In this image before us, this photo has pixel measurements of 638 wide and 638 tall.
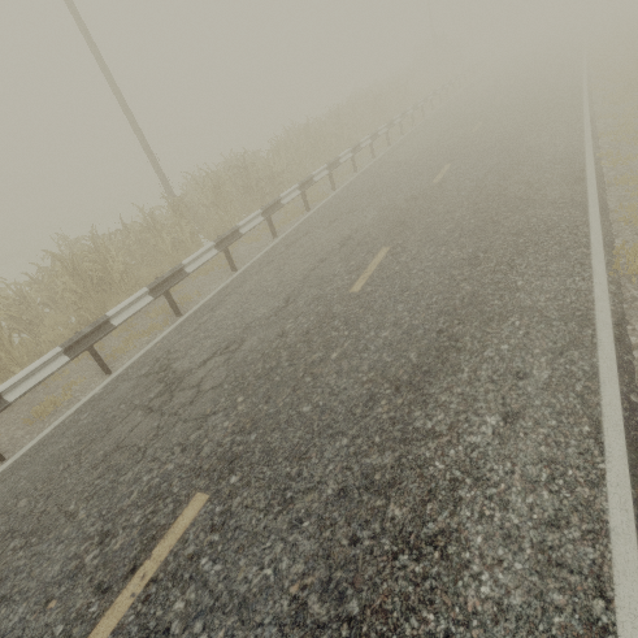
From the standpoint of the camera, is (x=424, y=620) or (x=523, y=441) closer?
(x=424, y=620)

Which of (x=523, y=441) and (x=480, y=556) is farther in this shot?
(x=523, y=441)

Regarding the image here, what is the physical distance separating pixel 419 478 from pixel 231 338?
4290 mm

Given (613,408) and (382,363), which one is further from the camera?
(382,363)

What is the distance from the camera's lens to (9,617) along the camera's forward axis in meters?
3.63

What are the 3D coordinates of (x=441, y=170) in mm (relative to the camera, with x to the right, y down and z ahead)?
(3563, -4222, 12171)

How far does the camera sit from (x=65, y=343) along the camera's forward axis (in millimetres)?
6918

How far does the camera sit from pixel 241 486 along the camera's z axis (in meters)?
4.11

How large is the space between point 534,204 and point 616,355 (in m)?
4.94

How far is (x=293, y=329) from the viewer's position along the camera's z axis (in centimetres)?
662

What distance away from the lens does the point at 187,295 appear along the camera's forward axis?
32.1 feet

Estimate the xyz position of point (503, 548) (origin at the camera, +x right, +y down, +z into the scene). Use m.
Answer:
(1.38, 1.72, 2.87)

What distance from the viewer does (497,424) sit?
3873 millimetres

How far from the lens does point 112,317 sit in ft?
25.0

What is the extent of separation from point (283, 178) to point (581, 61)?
21.1 m

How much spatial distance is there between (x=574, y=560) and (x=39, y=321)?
11.8 metres

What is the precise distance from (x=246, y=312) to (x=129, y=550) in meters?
4.55

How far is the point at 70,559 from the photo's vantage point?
399 cm

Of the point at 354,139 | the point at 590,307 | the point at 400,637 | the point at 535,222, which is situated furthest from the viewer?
the point at 354,139

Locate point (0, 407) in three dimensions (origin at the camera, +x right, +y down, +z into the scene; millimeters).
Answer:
(-4439, 1270, 6117)

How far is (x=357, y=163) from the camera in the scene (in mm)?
18108

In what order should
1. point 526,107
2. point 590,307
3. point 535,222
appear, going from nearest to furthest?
1. point 590,307
2. point 535,222
3. point 526,107
